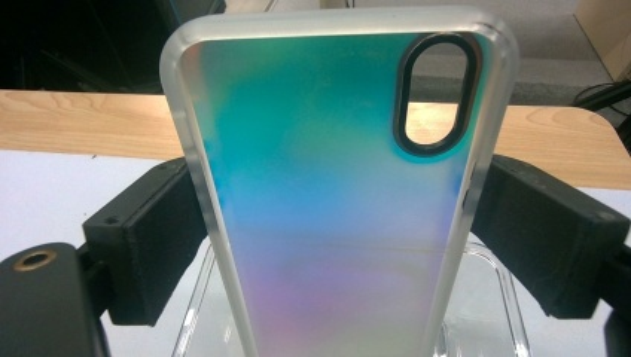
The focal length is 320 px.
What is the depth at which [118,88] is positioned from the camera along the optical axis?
4.093 ft

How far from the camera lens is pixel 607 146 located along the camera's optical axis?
25.1 cm

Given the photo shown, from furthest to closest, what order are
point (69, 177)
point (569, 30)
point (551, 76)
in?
point (569, 30)
point (551, 76)
point (69, 177)

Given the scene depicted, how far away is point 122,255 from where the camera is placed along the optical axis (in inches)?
2.53

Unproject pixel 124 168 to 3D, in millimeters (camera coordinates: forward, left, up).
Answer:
(246, 146, 7)

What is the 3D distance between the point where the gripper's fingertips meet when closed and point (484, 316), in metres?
0.110

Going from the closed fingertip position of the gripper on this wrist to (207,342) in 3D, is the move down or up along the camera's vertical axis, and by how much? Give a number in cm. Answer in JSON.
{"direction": "down", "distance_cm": 7.7}

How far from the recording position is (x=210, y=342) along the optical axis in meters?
0.164

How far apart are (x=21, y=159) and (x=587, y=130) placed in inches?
18.15

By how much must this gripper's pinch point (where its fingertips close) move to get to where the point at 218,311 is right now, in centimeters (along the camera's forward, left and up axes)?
(6.1, 6.1, -6.5)

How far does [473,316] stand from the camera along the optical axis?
6.35 inches

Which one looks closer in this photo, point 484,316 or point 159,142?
point 484,316

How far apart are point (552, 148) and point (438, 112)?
0.092 m

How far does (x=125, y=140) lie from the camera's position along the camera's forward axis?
298mm

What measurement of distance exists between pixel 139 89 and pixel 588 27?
2.074m

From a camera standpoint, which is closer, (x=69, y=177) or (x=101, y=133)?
(x=69, y=177)

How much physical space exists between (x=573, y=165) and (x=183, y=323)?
0.289 meters

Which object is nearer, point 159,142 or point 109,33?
point 159,142

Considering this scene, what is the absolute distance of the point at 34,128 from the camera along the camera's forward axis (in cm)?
31.9

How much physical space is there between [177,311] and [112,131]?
0.213 meters

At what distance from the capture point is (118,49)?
1.136 metres

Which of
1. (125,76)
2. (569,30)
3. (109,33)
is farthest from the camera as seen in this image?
(569,30)

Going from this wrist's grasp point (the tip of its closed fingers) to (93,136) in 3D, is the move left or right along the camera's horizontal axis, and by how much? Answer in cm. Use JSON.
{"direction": "left", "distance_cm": 22.0}

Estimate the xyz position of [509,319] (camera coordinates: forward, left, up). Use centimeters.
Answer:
(15.8, -9.6, -7.0)

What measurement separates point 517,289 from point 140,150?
0.983 feet

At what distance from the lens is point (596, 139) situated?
25.6 cm

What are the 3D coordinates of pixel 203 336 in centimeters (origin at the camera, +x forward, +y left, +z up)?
(16.6, 5.8, -8.2)
